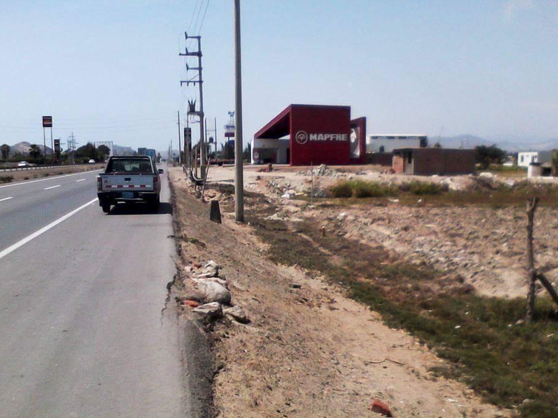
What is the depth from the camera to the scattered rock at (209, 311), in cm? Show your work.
Edge pixels: (196, 318), (222, 306)
Physical span across the view: about 36.6 cm
Apparent span = sqrt((222 - 196)^2 + (318 - 306)^2) = 29 px
Focal length: about 580 px
Depth = focal length * physical span / apparent span = 580 * 36.6 / 29 = 732.0 cm
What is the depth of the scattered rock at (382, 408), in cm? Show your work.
Edge pixels: (370, 404), (392, 413)
Physical span across the view: about 25.4 cm
Apparent span = sqrt((392 - 370)^2 + (413 - 404)^2) = 24 px
Depth = focal length * physical span / apparent span = 580 * 25.4 / 24 = 613.8 cm
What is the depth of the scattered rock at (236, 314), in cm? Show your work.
Edge pixels: (223, 308), (250, 321)
Physical span across the view: about 41.0 cm
Apparent span = sqrt((250 - 223)^2 + (321 - 308)^2) = 30 px
Depth = focal length * physical span / apparent span = 580 * 41.0 / 30 = 792.7 cm
